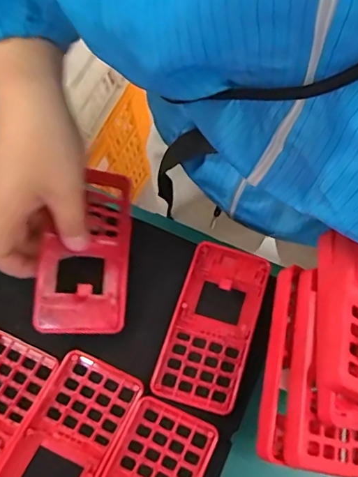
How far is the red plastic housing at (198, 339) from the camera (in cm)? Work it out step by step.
Endpoints: (237, 249), (190, 407)
Real size ≈ 12.8 cm
Size in pixels = √((237 - 190)² + (407 - 249)²) = 165 px
Focal length ≈ 460 px
Distance = focal length · real size / size in pixels = 460 · 12.8 / 165 = 35.7 cm
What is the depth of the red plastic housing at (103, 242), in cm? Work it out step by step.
Endpoints: (89, 169), (77, 334)
Real size ≈ 12.6 cm
Size in pixels = √((89 - 77)² + (334 - 169)²) = 165 px
Distance = focal length · real size / size in pixels = 460 · 12.6 / 165 = 35.1 cm
